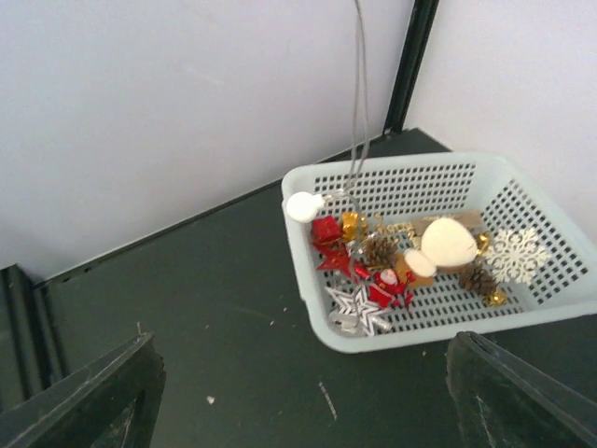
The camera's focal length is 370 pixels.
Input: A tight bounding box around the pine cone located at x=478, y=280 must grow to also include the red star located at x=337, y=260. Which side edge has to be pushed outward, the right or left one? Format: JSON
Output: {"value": "left"}
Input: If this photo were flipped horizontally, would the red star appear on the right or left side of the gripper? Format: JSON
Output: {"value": "left"}
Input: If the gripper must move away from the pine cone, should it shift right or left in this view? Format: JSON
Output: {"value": "left"}
